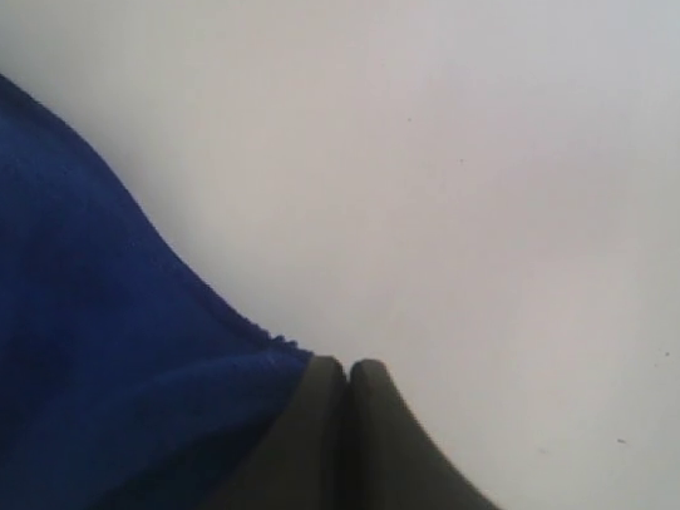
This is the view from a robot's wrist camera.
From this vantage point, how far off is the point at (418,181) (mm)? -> 241mm
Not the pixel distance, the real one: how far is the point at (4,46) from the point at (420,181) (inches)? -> 5.8in
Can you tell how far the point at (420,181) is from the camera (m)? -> 0.241m
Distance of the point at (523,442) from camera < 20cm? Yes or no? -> No
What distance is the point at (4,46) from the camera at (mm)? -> 190mm
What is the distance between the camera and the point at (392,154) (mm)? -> 237mm
